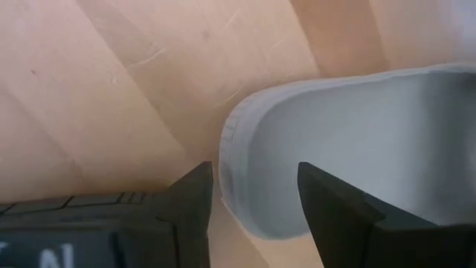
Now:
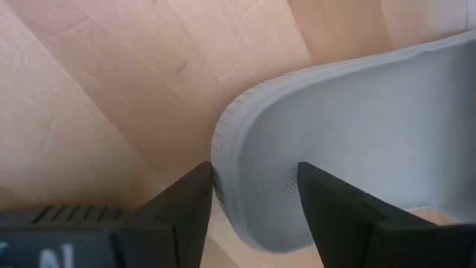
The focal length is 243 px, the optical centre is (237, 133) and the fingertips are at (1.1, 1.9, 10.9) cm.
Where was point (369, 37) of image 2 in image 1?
[368, 58]
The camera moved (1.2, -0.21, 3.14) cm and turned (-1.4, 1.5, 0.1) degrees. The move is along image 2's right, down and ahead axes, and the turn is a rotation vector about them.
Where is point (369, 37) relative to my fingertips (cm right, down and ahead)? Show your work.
Match in image 1: (368, 58)
Lens distortion: small
Corrected for the turn = (368, 58) rotated by (1.4, -1.5, -0.1) degrees = (361, 52)
Parallax in y = 52 − 37 = 15 px
Pixels from centre = 52 − 133 = -81 px
Depth = (focal length × move down − pixels from centre × move ahead) ÷ parallax = (243 × (-0.21) − (-81) × 3.14) ÷ 15 = (-51.03 − (-254.34)) ÷ 15 = 203.31 ÷ 15 = 13.6 cm
Right of the camera = (x − centre x) × depth ÷ focal length = (369 − 237) × 13.6 ÷ 243 = 7.4 cm
Down from the camera = (y − centre y) × depth ÷ focal length = (37 − 133) × 13.6 ÷ 243 = -5.4 cm
Offset = (right, down, depth) − fingertips = (7.4, -5.4, 13.6) − (1.1, 1.9, 10.9) = (6.3, -7.3, 2.7) cm
Between the fingers? no
